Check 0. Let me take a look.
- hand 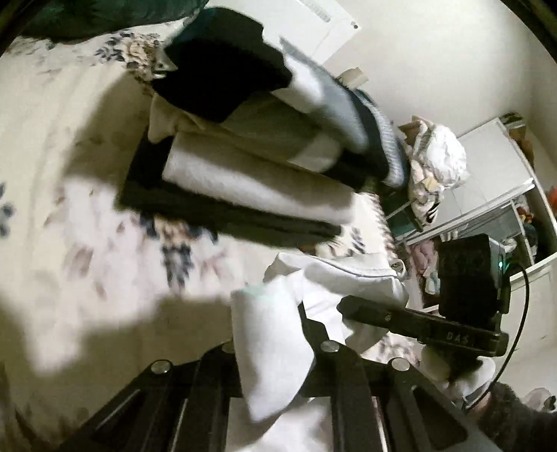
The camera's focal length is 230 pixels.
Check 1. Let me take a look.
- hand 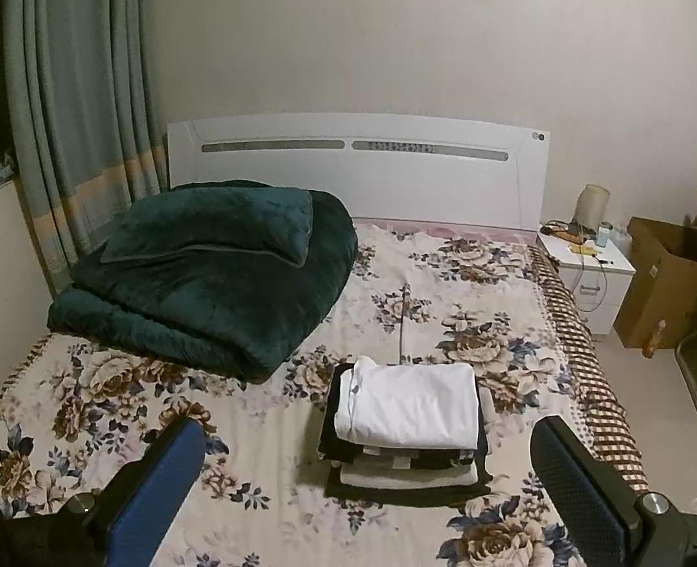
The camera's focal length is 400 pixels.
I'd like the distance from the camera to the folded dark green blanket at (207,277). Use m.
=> ~1.104 m.
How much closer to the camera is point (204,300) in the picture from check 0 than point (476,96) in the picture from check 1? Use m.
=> 1.433 m.
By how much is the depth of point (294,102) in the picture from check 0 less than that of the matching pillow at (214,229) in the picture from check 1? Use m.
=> 1.093 m.
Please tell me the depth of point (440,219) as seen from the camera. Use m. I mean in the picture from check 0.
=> ~1.804 m.
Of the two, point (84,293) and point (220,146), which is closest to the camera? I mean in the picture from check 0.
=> Point (84,293).
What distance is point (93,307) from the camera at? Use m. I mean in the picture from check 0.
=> ~0.125 m.
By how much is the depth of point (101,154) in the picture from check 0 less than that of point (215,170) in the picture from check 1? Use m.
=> 1.714 m.
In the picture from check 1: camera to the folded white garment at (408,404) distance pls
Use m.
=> ~0.619 m.
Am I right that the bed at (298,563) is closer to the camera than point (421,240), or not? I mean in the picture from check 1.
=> Yep.
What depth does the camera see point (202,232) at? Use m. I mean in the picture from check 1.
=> ~1.226 m.
